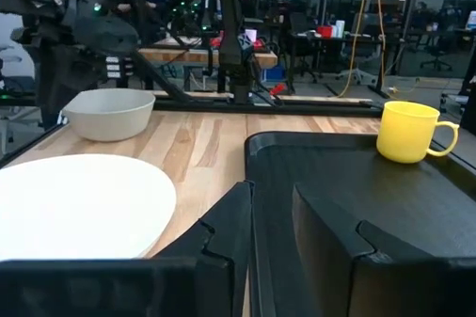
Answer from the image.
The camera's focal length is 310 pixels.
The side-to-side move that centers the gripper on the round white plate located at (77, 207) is 22 cm to the left.
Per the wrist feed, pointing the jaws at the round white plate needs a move down.
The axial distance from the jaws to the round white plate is 23 cm.
